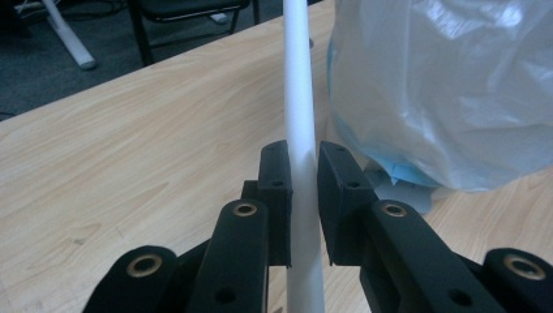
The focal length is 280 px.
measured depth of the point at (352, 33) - 19.0cm.
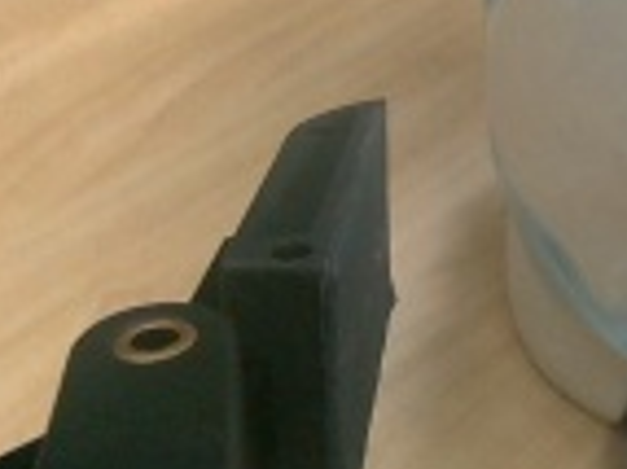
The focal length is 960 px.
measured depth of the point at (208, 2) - 40.8cm.
